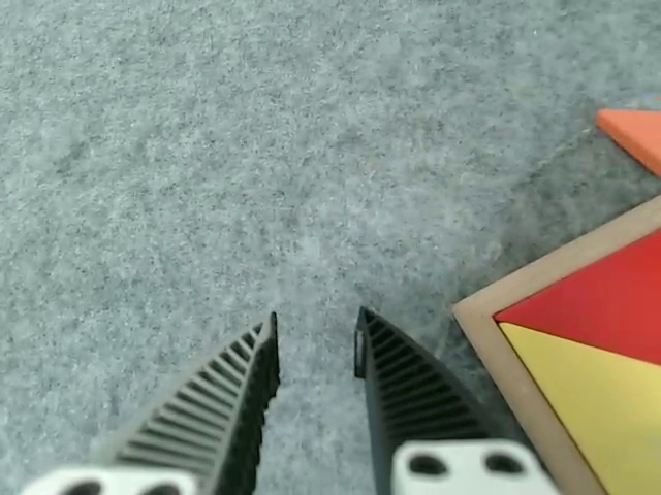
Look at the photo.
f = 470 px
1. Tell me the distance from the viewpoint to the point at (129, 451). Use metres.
About 0.081m
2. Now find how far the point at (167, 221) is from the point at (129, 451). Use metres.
About 0.133m
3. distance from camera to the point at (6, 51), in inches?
About 9.6in
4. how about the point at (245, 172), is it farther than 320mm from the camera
No
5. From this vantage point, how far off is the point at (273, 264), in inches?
About 7.2in
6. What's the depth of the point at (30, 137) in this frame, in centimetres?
About 22.7cm
